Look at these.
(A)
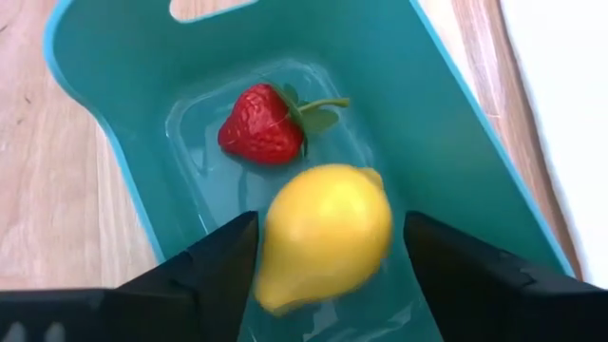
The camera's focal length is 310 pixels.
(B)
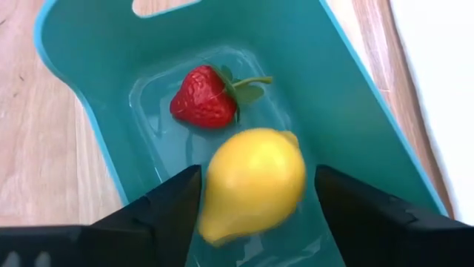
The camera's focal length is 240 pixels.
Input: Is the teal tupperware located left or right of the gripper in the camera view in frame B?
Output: Left
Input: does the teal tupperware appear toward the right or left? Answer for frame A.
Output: Left
